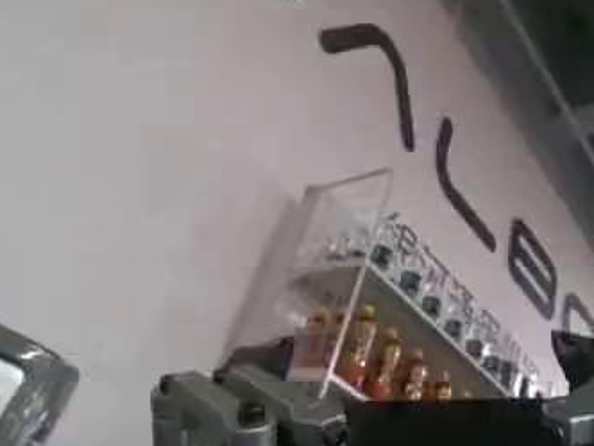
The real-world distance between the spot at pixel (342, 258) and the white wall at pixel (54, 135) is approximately 0.12 metres.
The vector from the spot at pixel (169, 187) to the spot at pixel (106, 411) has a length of 0.08 metres.
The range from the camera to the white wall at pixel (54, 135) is 0.20 metres.
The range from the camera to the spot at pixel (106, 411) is 0.20 metres.
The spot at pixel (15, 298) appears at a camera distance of 0.19 metres.
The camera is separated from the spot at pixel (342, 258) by 0.25 metres.
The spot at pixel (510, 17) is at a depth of 0.43 metres.
